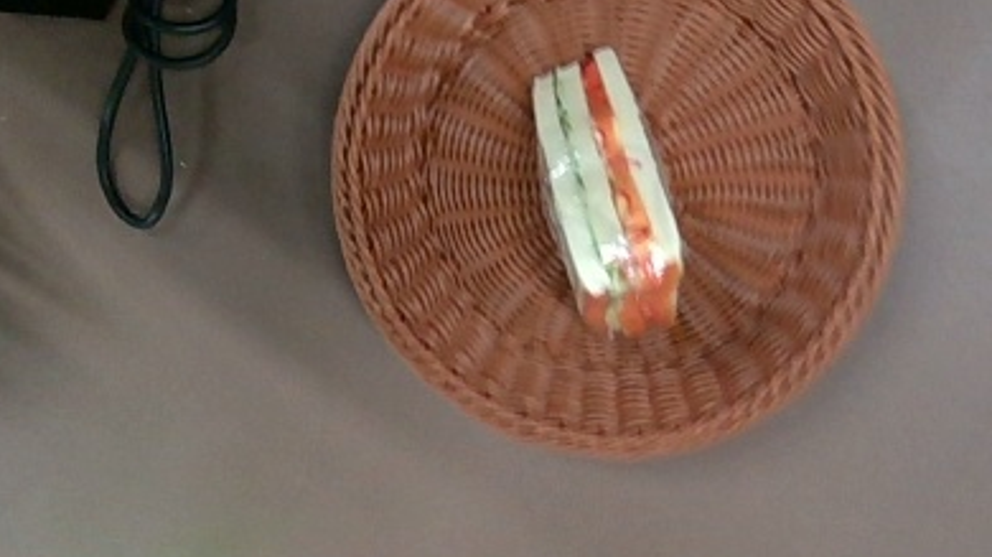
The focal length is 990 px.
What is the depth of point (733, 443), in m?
0.584
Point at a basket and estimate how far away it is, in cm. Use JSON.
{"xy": [413, 235], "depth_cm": 55.1}
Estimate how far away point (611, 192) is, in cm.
46.0
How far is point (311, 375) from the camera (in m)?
0.607
